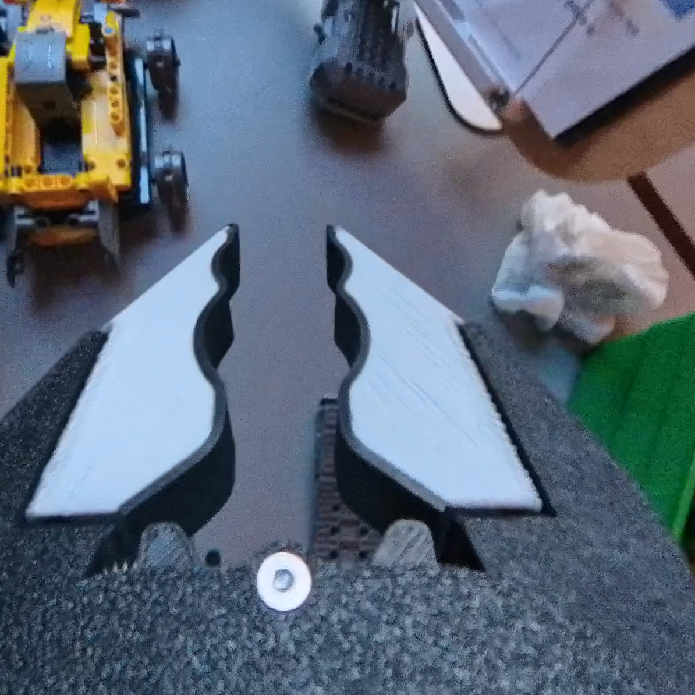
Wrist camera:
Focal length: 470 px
Depth reading at the surface at (x=250, y=0)?
[A] 30.2 centimeters
[B] 46.7 centimeters
Answer:
A
Which is more close to camera, the surface at (x=480, y=668) or the surface at (x=450, y=234)?
[A] the surface at (x=480, y=668)
[B] the surface at (x=450, y=234)
Answer:
A
How long would a straight line from the surface at (x=480, y=668) to the surface at (x=594, y=490) be?
[A] 3.3 centimeters
[B] 34.7 centimeters
[C] 7.2 centimeters
[D] 15.8 centimeters
Answer:
A
Tell me how far it is between the surface at (x=250, y=0) and the surface at (x=79, y=39).
[A] 14.2 centimeters
[B] 3.0 centimeters
[C] 6.5 centimeters
Answer:
A
So how far away from us is the surface at (x=594, y=490) in this picture?
[A] 0.9 centimeters
[B] 1.8 centimeters
[C] 3.6 centimeters
[D] 7.4 centimeters
Answer:
D
quick q: the surface at (x=619, y=326) farther from cam than the surface at (x=93, y=17)?
[A] No
[B] Yes
Answer:
B
